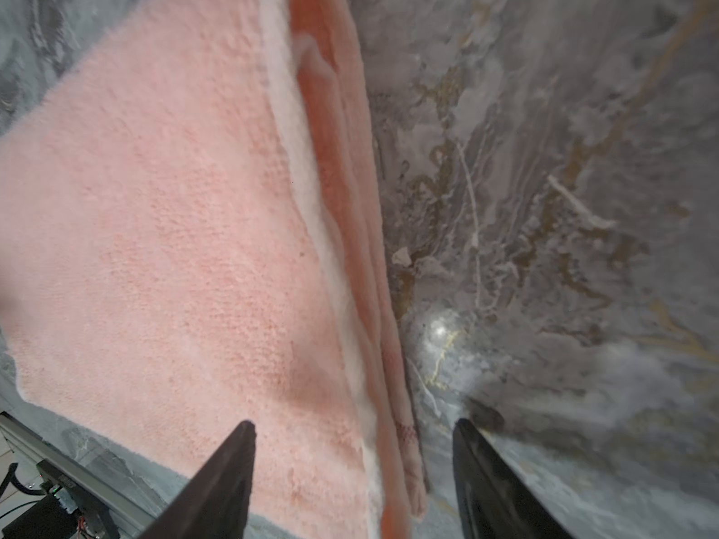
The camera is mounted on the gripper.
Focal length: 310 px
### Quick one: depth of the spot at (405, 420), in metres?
0.110 m.

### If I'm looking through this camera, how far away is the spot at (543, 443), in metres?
0.093 m.

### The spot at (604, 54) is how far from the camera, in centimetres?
6.1 cm.

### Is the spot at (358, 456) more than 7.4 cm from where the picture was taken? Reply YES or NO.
YES.

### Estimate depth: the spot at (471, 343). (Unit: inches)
3.7 in.

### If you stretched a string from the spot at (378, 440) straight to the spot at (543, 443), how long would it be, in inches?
2.0 in.

